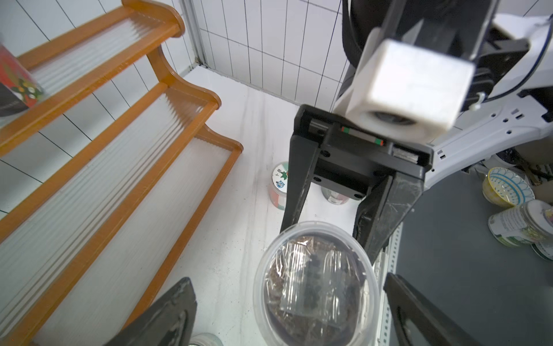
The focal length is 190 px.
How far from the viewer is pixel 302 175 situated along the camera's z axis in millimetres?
137

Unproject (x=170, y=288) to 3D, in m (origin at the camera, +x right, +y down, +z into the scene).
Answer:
(-0.049, 0.045, 0.082)

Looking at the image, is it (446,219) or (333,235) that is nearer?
(333,235)

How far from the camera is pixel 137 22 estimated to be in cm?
29.4

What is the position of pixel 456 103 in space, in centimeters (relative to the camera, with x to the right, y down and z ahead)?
(4.7, -1.8, 5.3)

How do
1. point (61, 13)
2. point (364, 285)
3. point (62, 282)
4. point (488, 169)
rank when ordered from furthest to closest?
1. point (488, 169)
2. point (61, 13)
3. point (62, 282)
4. point (364, 285)

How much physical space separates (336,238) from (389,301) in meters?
0.04

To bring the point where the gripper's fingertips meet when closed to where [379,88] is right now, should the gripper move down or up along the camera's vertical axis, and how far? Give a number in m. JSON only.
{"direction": "up", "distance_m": 0.074}

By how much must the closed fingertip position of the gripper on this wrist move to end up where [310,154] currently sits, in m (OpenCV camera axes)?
(0.018, -0.063, 0.043)

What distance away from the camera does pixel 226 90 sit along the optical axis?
0.66 m

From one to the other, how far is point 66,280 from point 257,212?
311 mm

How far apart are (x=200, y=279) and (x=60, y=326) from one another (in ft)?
0.74

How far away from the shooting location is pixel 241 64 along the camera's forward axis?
72.3cm

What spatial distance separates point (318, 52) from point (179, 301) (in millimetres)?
665

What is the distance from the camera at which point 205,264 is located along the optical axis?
40.5 cm

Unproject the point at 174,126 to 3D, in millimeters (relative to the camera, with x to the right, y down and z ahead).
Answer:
(-223, -88, 388)

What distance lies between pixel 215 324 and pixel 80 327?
0.23 m

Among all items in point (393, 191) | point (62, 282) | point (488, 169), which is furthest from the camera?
point (488, 169)

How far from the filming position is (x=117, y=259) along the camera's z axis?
0.39 metres

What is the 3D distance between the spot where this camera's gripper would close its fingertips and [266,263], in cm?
1.6

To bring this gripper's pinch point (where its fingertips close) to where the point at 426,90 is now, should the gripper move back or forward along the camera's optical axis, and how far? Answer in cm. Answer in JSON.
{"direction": "back", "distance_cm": 4.0}

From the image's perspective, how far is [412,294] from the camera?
0.252 ft

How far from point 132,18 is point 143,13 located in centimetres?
1.8

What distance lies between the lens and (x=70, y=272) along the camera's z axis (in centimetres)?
24.4

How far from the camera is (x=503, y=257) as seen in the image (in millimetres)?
492

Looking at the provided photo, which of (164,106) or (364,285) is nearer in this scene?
(364,285)

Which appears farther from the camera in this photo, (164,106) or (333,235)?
(164,106)
